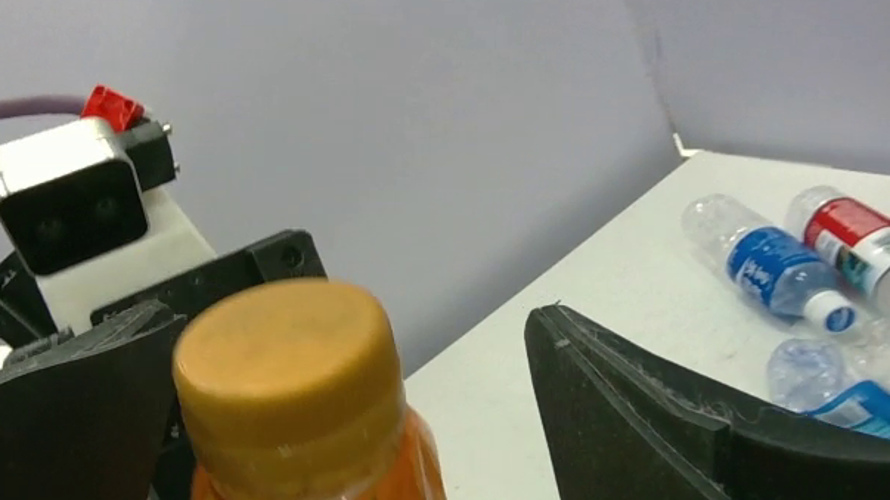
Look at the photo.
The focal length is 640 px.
<question>Looking at the picture, what's the actual width of the bottle at <759, 255>? Report lengths in cm. Just the number.</question>
<answer>6.2</answer>
<question>What's the distance between the white cap at <828, 307> and the bottle at <759, 255>? Report lengths in cm. Just the number.</question>
<answer>7.6</answer>
<question>What distance separates the bottle at <759, 255> from the camera? Report lengths in cm. Just the number.</question>
<answer>57.7</answer>
